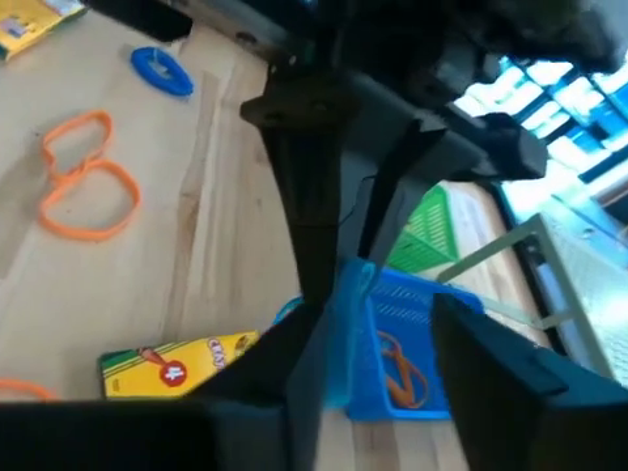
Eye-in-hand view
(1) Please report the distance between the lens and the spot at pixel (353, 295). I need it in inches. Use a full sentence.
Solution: The distance from the camera to the spot at pixel (353, 295) is 5 inches.
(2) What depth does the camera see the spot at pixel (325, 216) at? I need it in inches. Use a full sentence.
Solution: The spot at pixel (325, 216) has a depth from the camera of 5 inches.
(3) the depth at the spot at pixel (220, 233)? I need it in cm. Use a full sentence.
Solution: In camera coordinates, the spot at pixel (220, 233) has a depth of 33 centimetres.
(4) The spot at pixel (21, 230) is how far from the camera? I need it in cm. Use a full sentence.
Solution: Relative to the camera, the spot at pixel (21, 230) sits at a depth of 25 centimetres.
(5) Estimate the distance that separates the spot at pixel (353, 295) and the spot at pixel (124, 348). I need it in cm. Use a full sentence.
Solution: In the real scene, the spot at pixel (353, 295) and the spot at pixel (124, 348) are separated by 17 centimetres, point to point.
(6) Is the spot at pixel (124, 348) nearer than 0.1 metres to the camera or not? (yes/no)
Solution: No.
